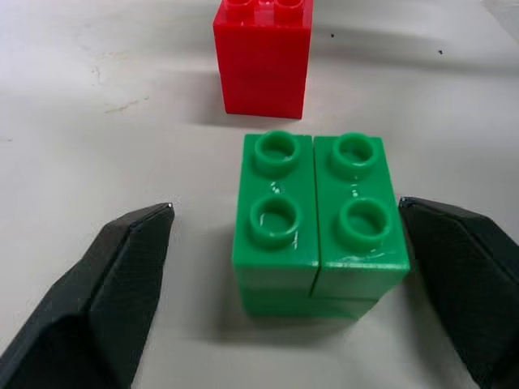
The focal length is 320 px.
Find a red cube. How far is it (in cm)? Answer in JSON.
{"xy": [262, 57], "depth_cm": 10.5}
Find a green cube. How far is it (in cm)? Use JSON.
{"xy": [323, 228], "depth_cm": 6.5}
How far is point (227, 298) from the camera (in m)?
0.09
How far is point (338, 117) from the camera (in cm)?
12.8
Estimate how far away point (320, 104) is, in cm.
13.2
